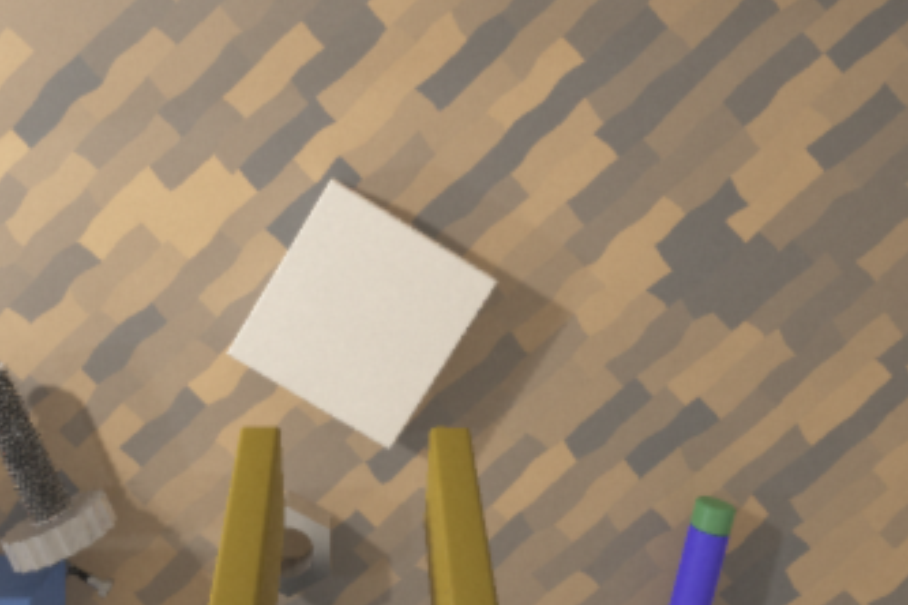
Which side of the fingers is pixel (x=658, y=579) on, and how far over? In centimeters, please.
14.4 right
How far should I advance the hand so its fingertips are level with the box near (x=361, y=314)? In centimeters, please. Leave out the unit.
20.3
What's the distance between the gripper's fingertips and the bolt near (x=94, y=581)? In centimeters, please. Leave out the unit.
30.7
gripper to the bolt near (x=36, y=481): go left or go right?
left
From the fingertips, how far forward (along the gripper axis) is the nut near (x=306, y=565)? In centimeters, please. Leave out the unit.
16.6
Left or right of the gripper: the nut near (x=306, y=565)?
left
